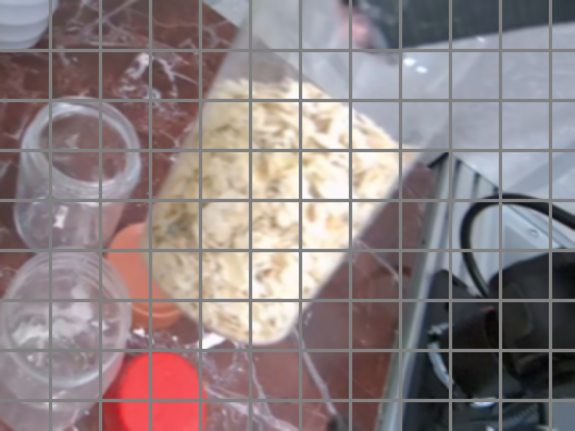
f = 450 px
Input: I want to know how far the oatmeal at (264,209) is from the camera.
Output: 11.3 centimeters.
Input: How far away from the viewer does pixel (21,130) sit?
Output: 36.9 centimeters.
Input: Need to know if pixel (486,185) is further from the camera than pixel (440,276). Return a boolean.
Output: True
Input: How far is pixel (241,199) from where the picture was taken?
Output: 11.3 centimeters.
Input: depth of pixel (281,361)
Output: 40.8 centimeters.
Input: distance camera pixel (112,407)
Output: 29.0 centimeters.
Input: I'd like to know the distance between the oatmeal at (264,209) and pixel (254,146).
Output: 1.4 centimeters.
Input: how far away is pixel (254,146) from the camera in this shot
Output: 11.0 centimeters.
